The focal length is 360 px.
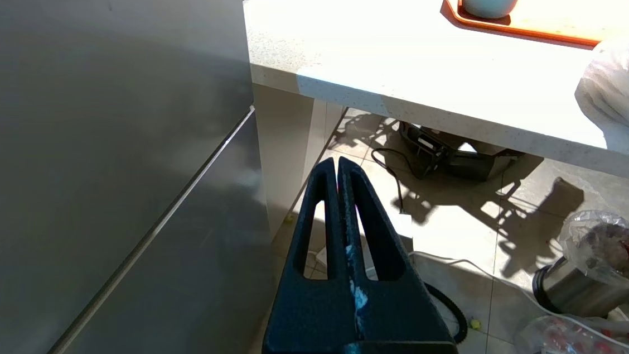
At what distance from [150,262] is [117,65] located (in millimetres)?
231

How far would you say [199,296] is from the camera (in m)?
0.563

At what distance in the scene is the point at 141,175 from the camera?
36.4 cm

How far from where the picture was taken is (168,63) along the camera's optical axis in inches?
13.86

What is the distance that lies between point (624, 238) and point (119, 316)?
1.246 meters

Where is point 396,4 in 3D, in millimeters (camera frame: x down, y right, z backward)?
(-372, 177, -790)

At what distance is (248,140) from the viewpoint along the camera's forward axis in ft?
1.846

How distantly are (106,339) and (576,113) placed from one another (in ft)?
2.303

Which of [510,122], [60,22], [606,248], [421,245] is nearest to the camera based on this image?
[60,22]

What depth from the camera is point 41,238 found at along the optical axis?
0.926 ft

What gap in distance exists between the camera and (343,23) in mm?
732

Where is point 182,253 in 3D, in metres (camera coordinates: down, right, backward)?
(0.103, -0.177, -0.479)

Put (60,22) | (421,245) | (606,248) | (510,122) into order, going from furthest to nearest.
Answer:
(421,245), (606,248), (510,122), (60,22)

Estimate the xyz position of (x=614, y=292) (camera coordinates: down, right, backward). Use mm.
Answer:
(328, 851, -1032)

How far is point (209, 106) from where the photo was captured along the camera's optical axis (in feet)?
1.439

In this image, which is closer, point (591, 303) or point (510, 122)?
point (510, 122)

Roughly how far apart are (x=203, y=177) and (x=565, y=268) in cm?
119.1

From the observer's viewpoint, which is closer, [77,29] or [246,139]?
[77,29]

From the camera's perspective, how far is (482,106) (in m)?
0.564

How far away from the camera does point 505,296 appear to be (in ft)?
4.093

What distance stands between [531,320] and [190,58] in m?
1.305

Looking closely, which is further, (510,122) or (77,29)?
(510,122)

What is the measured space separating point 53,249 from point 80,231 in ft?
0.085
